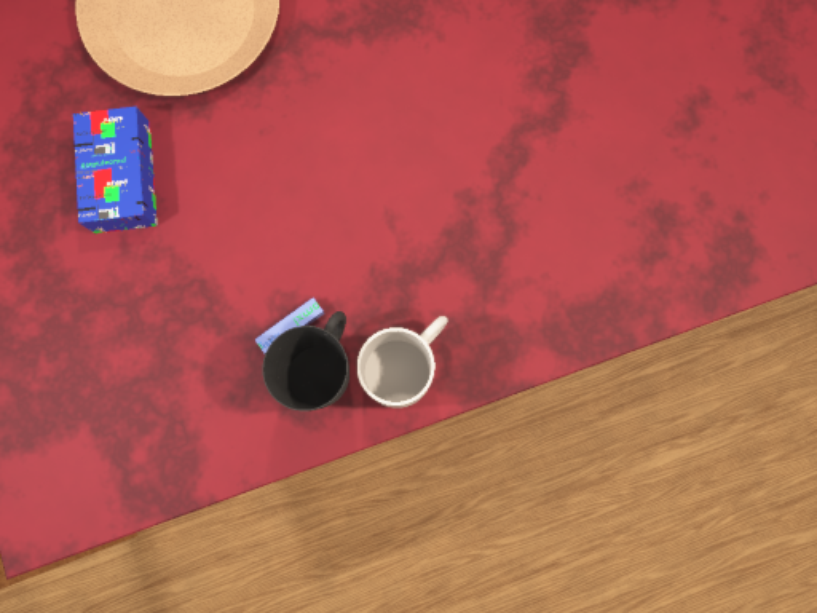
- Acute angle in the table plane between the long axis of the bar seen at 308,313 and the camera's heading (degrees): 53
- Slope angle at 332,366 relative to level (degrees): 1
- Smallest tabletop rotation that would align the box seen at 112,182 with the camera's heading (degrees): 7
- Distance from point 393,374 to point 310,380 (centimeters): 9.0
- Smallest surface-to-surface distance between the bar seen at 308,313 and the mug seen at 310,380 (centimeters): 1.9
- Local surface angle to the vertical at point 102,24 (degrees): 61
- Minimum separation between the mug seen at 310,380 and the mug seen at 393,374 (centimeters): 0.8
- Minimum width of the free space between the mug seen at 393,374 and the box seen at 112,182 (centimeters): 28.1
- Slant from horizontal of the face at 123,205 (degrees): 0
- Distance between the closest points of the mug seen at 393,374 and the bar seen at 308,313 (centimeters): 6.6
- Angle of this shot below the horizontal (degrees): 80
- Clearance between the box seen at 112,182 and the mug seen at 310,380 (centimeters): 21.5
